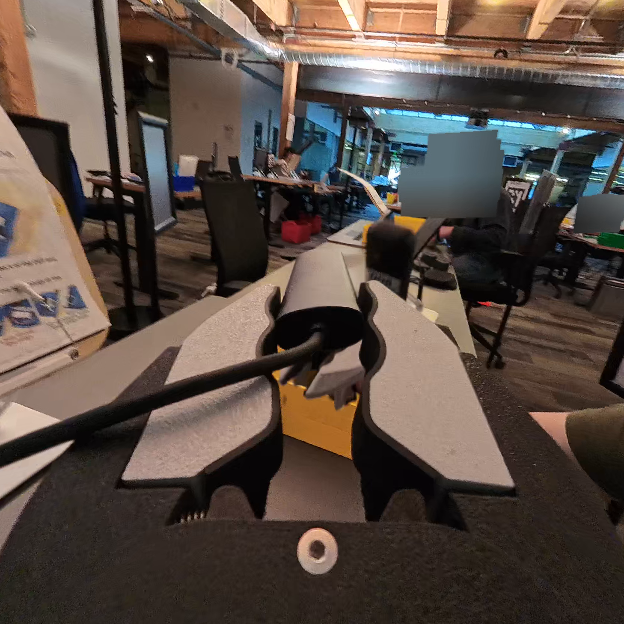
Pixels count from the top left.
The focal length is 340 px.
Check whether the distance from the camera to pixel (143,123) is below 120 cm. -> Yes
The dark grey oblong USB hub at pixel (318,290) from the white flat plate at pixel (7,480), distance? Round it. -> 0.49 m
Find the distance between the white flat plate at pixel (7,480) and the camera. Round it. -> 0.41 m
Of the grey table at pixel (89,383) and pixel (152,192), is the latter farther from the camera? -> Yes
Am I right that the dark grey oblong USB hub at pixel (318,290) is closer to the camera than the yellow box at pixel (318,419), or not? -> Yes
